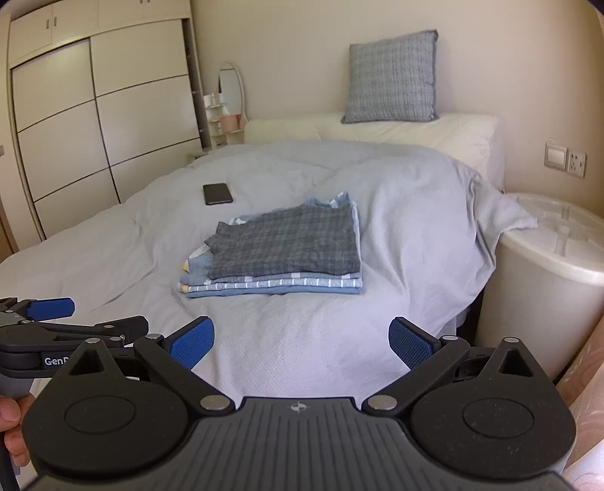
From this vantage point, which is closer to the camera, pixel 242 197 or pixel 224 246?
pixel 224 246

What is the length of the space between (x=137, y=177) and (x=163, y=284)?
2.138 m

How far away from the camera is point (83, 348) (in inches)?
2.82

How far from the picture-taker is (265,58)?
147.8 cm

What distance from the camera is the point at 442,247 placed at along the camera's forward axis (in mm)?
515

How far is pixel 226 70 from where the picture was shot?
1838mm

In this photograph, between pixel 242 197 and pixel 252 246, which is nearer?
pixel 252 246

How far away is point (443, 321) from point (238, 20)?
220.8cm

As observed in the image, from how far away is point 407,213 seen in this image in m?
0.534

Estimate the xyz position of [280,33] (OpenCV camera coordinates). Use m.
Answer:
(-0.123, -1.338, 1.288)

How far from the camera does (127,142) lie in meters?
1.983

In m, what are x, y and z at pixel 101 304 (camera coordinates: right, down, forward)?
(-0.435, 0.096, 0.508)

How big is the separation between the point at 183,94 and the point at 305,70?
4.755 ft

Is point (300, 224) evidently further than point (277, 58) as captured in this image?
No

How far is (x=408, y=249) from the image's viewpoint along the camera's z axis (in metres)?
0.489

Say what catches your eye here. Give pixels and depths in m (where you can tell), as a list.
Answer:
- white lidded bin (547, 264)
- grey checked garment (287, 241): 0.478 m

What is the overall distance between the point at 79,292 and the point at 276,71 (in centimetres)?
158.4

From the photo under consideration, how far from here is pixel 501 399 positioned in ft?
0.165
